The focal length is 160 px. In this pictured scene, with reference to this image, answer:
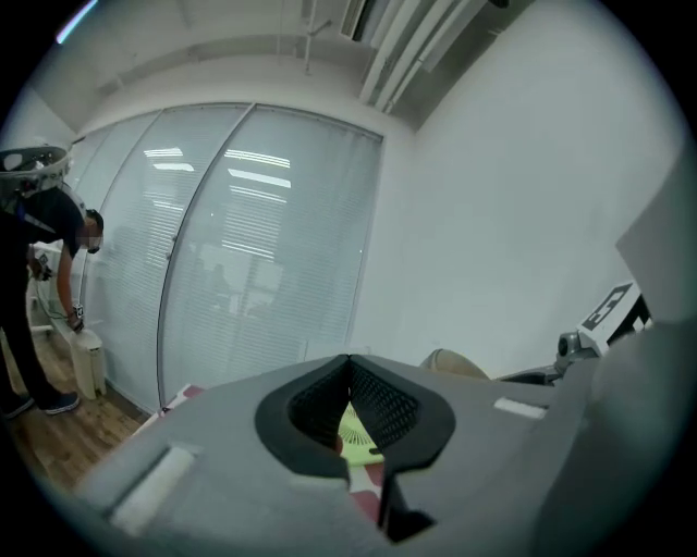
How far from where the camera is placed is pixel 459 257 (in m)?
0.574

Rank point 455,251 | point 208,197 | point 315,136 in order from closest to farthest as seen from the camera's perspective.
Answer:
point 455,251 < point 208,197 < point 315,136

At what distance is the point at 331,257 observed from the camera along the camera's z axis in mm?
874

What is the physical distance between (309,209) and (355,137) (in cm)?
71.2

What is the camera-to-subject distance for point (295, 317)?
80.0 centimetres

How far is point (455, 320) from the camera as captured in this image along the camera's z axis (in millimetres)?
524

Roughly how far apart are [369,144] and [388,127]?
11.83 inches

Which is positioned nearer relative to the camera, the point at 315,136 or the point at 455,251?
the point at 455,251

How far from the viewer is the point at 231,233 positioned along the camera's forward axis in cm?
74.8

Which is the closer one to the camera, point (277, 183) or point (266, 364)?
point (266, 364)

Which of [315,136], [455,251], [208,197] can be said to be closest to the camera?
[455,251]

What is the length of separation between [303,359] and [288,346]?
0.392 feet

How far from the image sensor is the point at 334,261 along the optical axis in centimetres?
87.7

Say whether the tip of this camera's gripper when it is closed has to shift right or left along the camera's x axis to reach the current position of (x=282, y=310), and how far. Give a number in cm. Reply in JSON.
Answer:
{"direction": "left", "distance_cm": 34.0}

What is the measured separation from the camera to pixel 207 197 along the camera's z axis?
0.716m

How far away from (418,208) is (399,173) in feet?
1.125

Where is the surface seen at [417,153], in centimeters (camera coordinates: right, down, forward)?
(53.3, -95.4, 103.6)

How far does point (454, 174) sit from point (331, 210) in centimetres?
68.2

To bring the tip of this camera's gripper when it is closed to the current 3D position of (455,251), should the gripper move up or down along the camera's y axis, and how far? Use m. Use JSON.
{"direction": "up", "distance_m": 0.156}

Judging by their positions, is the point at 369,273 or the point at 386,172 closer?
the point at 369,273

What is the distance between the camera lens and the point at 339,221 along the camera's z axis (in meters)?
0.903

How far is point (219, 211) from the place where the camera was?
2.410 ft

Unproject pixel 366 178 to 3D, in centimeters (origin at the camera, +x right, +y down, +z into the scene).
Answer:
(11.7, -64.3, 97.5)

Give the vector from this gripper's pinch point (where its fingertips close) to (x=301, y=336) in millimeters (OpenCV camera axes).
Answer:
(-251, 253, 686)

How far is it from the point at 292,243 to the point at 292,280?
195 millimetres

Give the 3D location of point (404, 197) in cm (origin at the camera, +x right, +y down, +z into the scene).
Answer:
(37.7, -53.7, 100.8)

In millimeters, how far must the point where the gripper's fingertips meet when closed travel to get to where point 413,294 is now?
757
